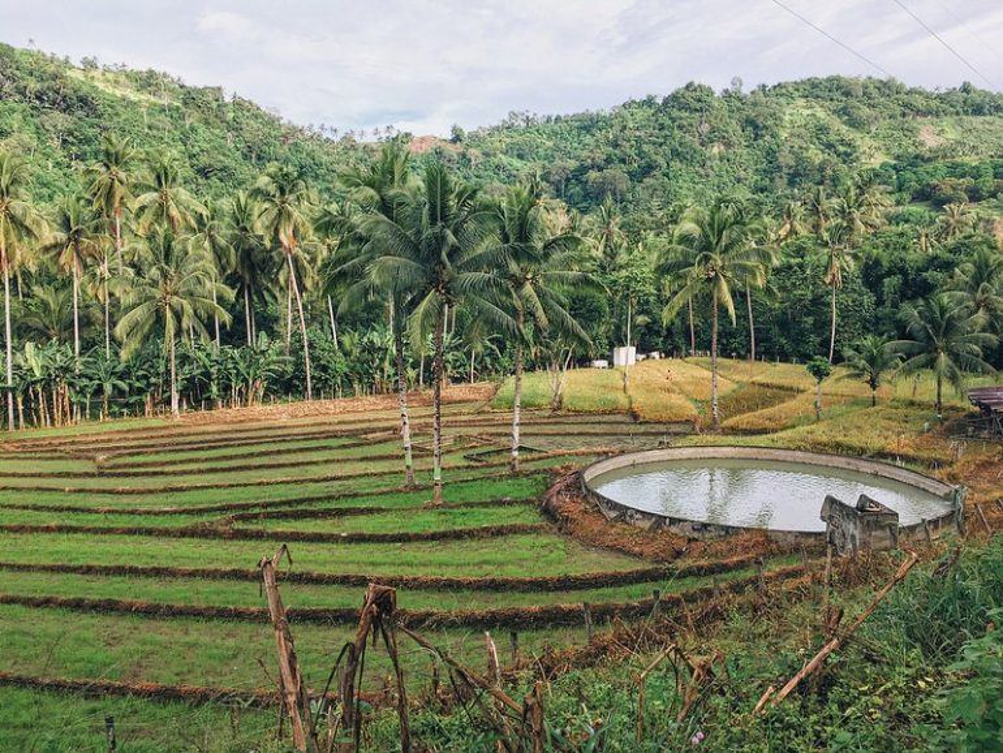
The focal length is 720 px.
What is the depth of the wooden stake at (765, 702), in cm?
554.7
